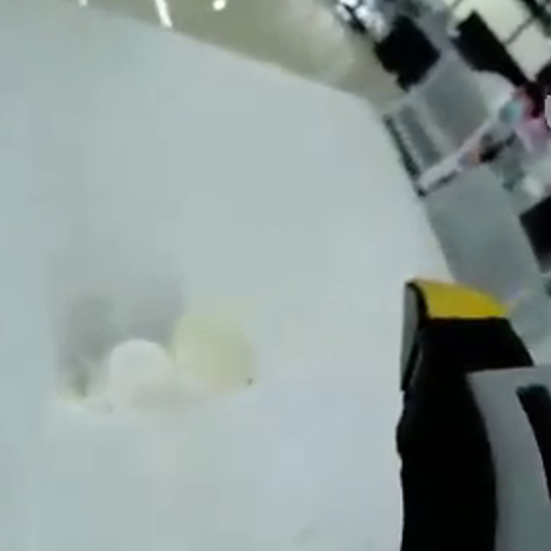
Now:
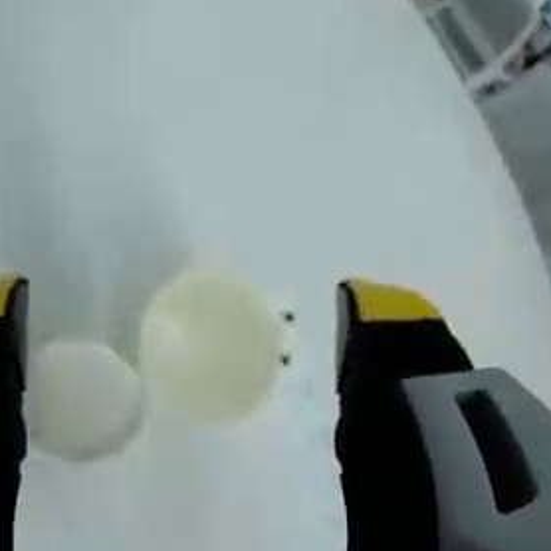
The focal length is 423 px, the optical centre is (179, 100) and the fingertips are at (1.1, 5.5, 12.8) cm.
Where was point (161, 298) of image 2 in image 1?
[160, 338]
